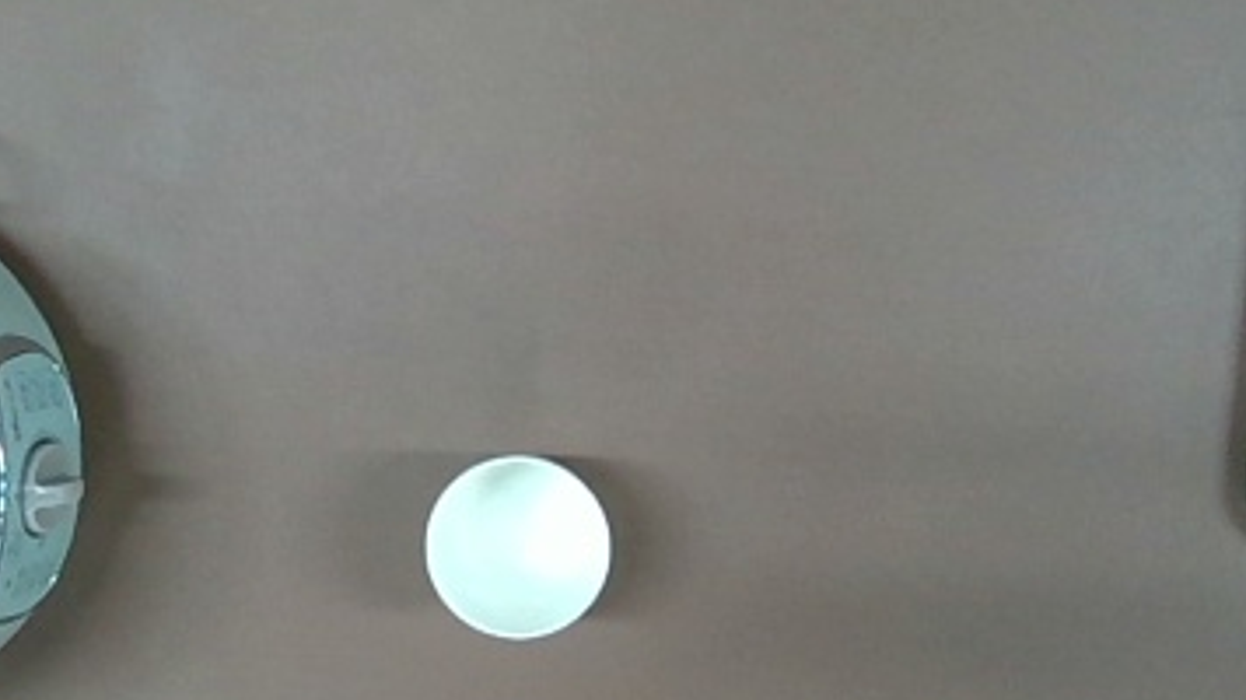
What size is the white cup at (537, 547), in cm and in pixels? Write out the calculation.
Real span ≈ 7.7 cm
Edge pixels: (425, 547), (610, 547)
Apparent span = 610 - 425 = 185 px
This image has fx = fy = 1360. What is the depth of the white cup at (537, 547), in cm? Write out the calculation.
Distance = focal length * real span / apparent span = 1360 * 7.7 / 185 = 56.6 cm
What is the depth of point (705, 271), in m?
0.63
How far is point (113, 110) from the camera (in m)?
0.64
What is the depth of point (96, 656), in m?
0.66
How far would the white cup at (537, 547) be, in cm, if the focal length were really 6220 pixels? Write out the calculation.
Distance = focal length * real span / apparent span = 6220 * 7.7 / 185 = 258.9 cm
